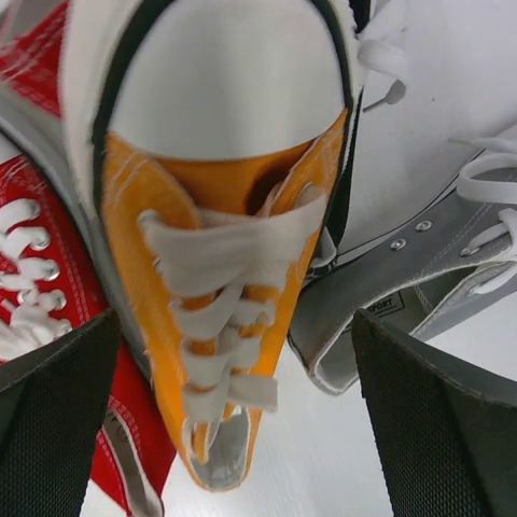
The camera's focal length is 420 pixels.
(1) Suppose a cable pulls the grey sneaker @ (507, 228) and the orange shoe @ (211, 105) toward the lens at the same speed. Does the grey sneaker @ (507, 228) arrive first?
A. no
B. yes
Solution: A.
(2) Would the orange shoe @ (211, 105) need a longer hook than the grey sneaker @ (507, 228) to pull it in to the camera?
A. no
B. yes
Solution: A.
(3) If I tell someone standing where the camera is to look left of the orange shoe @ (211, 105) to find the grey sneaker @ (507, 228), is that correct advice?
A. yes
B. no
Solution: B.
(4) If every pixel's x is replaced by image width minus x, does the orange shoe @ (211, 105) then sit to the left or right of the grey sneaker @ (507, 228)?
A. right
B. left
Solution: A.
